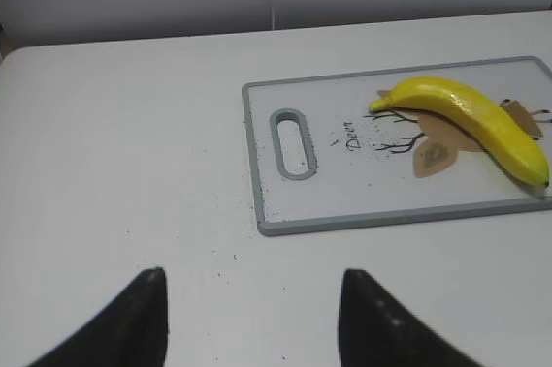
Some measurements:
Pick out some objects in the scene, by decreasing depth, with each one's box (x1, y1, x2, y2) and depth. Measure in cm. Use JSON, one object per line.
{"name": "yellow banana", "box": [370, 76, 549, 187], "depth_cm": 48.6}
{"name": "white cutting board", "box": [243, 57, 552, 235], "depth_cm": 46.6}

